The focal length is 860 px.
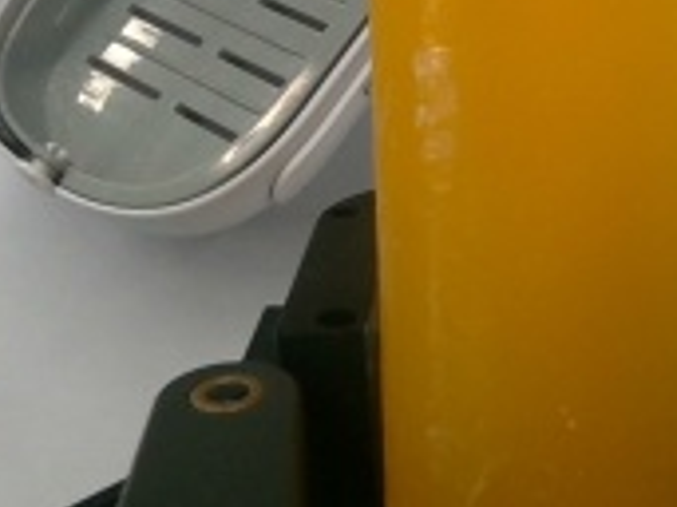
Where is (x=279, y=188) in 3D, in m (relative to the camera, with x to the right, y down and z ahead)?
(-0.012, -0.014, 0.191)

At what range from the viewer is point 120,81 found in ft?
0.699

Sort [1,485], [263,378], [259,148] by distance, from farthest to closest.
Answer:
[1,485], [259,148], [263,378]

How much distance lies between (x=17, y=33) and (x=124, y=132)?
0.040 meters

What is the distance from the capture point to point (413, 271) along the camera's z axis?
7.5cm

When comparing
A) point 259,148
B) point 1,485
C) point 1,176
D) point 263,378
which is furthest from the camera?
point 1,176

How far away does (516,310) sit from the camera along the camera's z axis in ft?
0.235

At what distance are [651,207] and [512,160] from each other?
0.041 ft

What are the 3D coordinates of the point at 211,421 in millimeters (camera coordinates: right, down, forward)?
(-10, 14, 75)

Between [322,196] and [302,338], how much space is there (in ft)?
0.511

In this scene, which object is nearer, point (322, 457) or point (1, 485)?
point (322, 457)

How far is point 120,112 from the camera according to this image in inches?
8.13

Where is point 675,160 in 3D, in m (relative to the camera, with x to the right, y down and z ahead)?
(0.029, -0.008, 0.071)

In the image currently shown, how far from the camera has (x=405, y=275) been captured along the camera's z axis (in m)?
0.075

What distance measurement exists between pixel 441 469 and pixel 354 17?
135 millimetres

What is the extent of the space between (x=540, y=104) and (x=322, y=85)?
11.5 cm

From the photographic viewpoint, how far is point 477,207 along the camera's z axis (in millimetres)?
73

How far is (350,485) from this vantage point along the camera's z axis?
0.085 m

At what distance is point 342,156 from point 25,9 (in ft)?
0.274

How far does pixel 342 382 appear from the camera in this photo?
0.276ft

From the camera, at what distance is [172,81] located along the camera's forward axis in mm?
208

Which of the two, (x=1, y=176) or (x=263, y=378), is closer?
(x=263, y=378)
